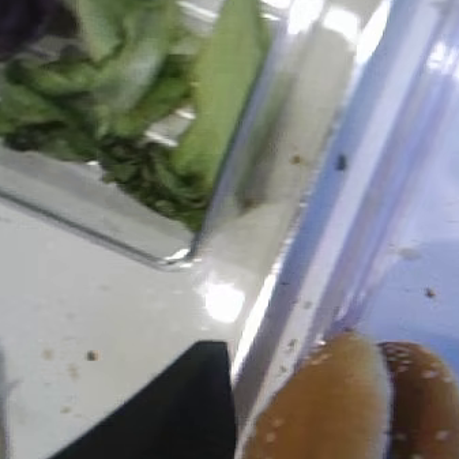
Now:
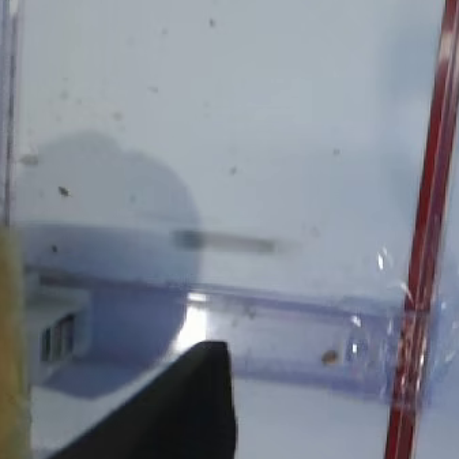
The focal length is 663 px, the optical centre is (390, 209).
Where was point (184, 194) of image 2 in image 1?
out of view
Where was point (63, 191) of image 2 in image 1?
[429, 293]
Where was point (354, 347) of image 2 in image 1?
out of view
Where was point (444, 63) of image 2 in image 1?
out of view
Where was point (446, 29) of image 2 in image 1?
out of view
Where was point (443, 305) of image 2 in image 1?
out of view
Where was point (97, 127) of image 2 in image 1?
out of view
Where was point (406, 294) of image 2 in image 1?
out of view
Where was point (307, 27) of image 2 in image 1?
out of view
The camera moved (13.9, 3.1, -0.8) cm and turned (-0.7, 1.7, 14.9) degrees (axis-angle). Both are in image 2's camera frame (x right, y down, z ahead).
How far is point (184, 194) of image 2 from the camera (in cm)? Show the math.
In image 1: out of view, so can't triangulate
Depth ≈ 25.4 cm
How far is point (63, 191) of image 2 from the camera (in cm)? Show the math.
In image 1: (429, 293)
Lens distortion: small
Without the rotation = (429, 293) rotated by (0.7, -1.7, -14.9) degrees = (429, 274)
Parallax in x = 429 - 63 = 366 px
Pixels from centre = 429 - 390 = 39 px
Depth = (focal length * move right - pixels from centre * move ahead) / parallax = (663 * 13.9 - 39 * (-0.8)) / 366 = (9215.7 - (-31.2)) / 366 = 9246.9 / 366 = 25.3 cm
